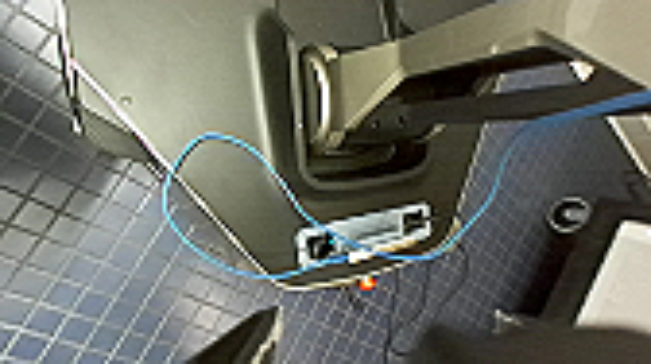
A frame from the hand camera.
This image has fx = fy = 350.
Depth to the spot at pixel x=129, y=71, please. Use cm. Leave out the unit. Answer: 35.6
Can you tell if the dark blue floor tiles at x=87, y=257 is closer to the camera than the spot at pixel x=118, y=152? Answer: no
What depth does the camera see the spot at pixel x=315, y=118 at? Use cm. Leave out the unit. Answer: 38.7
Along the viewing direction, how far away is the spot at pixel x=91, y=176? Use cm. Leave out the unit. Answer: 61.2
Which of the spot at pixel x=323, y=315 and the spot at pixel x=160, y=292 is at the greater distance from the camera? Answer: spot at pixel x=323, y=315
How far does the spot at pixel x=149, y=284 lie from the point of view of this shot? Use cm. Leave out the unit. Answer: 67.5
